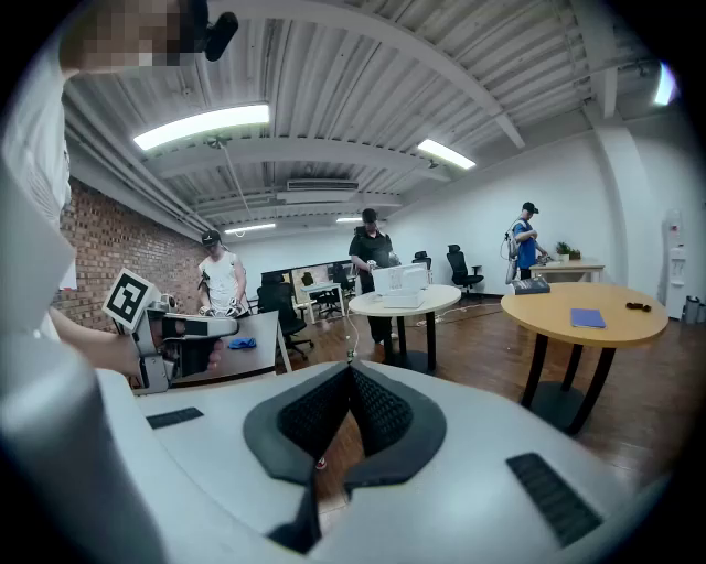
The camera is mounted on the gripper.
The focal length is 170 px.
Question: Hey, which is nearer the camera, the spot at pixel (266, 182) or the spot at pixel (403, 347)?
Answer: the spot at pixel (403, 347)

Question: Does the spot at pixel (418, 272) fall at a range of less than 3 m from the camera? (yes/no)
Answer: yes

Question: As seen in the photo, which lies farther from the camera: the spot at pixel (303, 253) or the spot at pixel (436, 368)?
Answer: the spot at pixel (303, 253)

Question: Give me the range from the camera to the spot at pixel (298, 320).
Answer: 2.39 m

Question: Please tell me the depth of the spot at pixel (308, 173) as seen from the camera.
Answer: 2.79 m

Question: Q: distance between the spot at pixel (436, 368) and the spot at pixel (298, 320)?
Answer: 1.90 m

